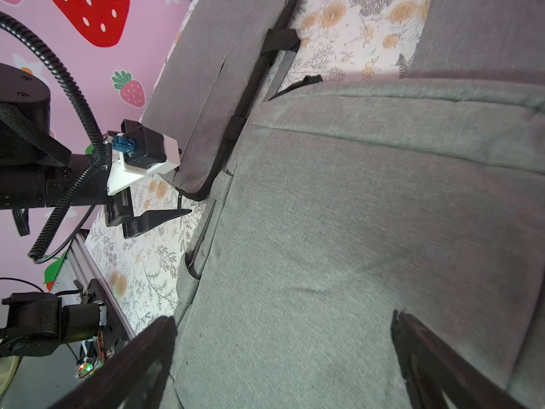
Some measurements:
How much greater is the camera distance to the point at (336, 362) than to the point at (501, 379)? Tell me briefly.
The difference in camera distance, the point at (336, 362) minus the point at (501, 379), is 2.1 in.
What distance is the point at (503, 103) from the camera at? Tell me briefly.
The depth of the point at (503, 103) is 5.2 in.
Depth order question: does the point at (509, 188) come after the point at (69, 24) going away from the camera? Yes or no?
No.
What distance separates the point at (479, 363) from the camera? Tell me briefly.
The point at (479, 363) appears at a camera distance of 4.6 in.
